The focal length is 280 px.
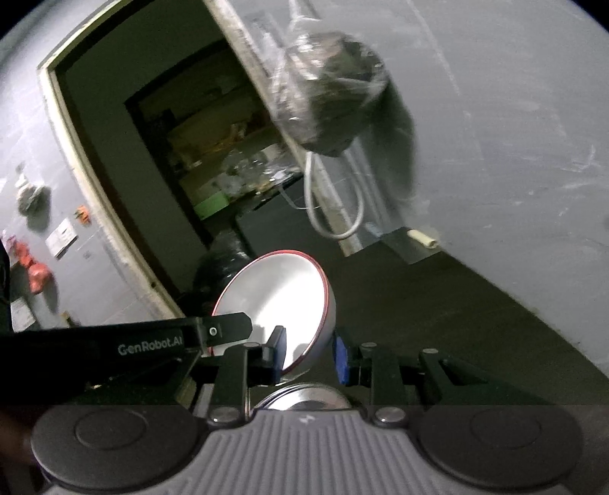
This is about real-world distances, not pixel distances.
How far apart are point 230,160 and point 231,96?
494mm

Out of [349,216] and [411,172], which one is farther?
[349,216]

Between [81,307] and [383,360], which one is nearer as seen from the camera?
[383,360]

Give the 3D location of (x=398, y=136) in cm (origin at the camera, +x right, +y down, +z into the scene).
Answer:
(16.8, -23.1, 46.2)

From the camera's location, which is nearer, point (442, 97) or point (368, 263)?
point (442, 97)

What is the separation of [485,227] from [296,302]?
323 mm

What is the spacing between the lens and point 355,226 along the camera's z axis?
0.850 m

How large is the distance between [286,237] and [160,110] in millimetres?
1506

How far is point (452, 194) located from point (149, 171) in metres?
2.048

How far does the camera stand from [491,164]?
0.265 metres

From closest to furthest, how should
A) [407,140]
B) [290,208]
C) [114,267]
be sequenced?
[407,140], [114,267], [290,208]

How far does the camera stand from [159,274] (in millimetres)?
1006

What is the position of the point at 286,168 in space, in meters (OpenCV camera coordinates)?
(-0.105, -0.481, 1.388)

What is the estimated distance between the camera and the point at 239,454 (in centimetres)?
4.3

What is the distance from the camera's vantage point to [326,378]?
0.397 meters

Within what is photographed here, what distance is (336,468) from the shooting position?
40mm

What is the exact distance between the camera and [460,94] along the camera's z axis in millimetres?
246

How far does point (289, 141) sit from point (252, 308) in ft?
2.597

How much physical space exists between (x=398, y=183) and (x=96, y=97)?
2.309 meters

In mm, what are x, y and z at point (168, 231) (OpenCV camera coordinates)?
(-994, -224, 1843)

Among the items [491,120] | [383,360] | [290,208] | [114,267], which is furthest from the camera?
[290,208]

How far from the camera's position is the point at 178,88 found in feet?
5.487

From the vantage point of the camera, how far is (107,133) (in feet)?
5.081
